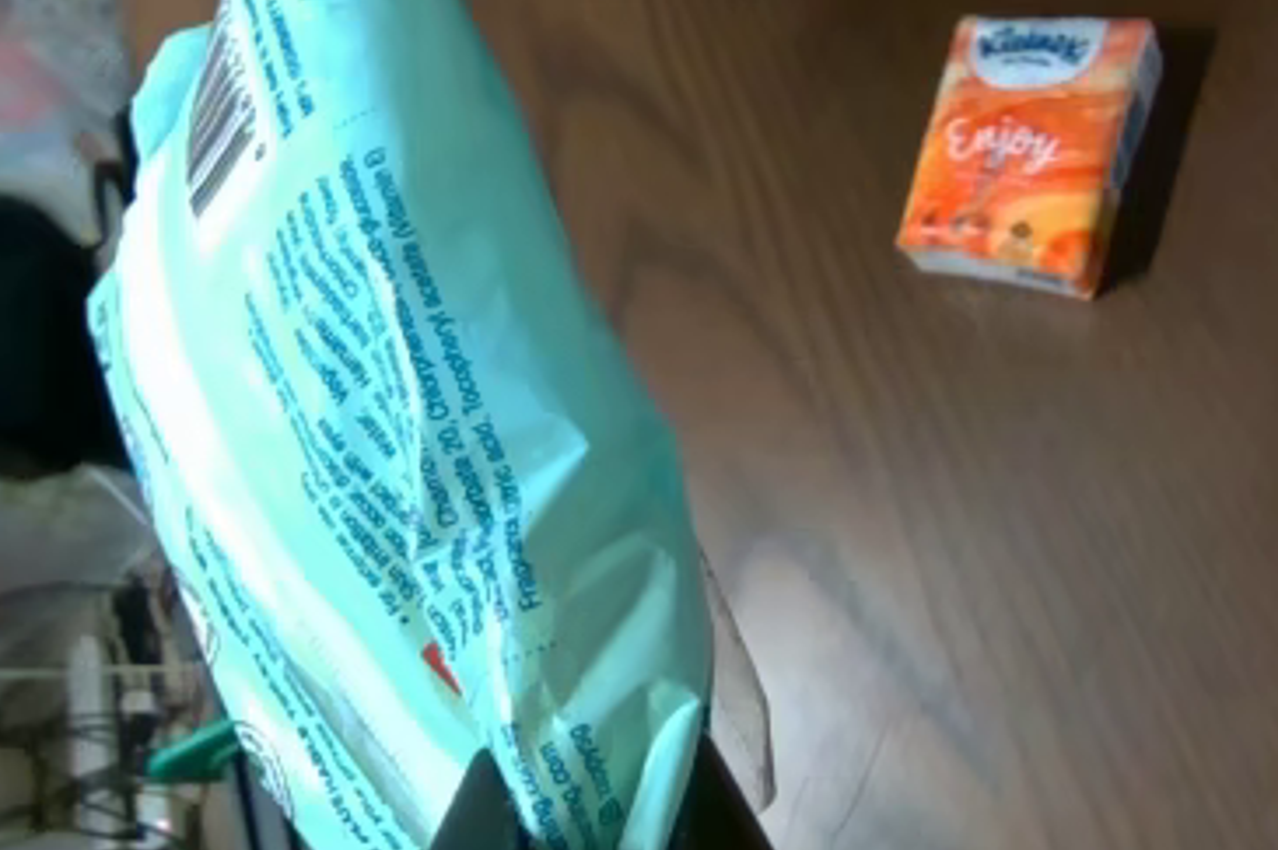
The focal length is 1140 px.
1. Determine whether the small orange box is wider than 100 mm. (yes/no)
No.
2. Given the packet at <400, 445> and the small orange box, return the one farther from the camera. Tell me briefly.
Farther: the small orange box
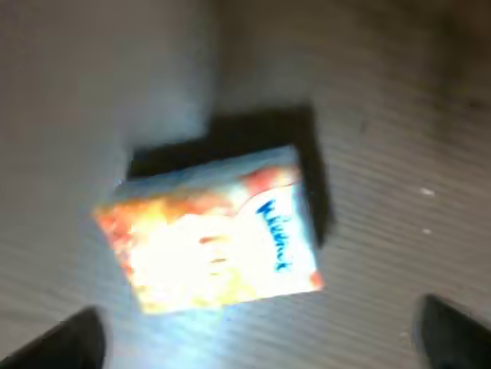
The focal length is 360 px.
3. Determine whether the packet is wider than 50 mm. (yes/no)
Yes.
